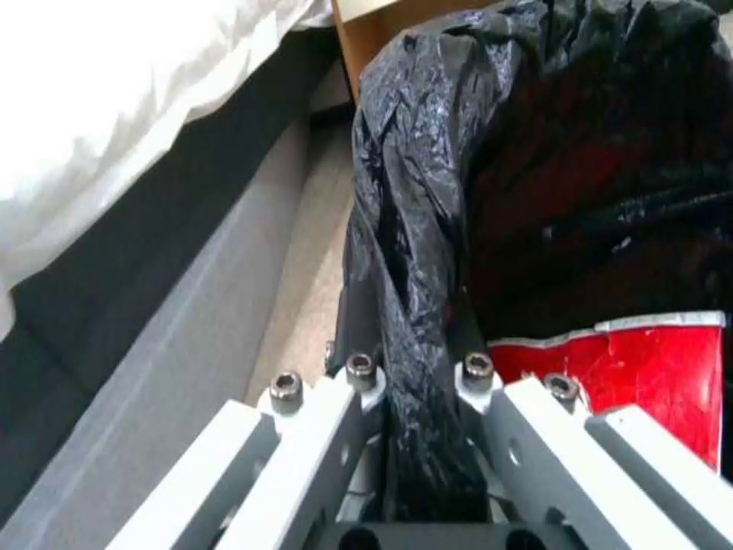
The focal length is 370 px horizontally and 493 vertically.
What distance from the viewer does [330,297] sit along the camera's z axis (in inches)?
26.87

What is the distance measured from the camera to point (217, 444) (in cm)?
7.8

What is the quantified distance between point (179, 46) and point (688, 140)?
47.3 centimetres

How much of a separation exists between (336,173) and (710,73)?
35.48 inches

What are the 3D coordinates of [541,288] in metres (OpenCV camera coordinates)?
(0.094, 0.004, 0.202)

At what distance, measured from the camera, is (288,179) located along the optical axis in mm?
869

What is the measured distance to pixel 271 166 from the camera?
75.6 cm

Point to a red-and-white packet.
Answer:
[634,382]

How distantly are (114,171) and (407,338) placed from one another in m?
0.380

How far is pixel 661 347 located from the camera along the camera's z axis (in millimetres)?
196

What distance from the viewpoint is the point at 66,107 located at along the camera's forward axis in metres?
0.314

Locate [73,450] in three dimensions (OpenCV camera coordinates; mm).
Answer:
(-282, 124, 352)

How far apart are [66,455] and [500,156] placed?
426mm

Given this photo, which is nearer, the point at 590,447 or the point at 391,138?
the point at 590,447

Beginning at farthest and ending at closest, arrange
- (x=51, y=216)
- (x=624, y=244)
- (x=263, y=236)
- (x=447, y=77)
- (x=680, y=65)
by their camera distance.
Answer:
(x=263, y=236) → (x=51, y=216) → (x=624, y=244) → (x=680, y=65) → (x=447, y=77)

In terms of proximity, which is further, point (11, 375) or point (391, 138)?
point (11, 375)

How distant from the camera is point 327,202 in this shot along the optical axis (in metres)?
0.915

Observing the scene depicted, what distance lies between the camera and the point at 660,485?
67 mm
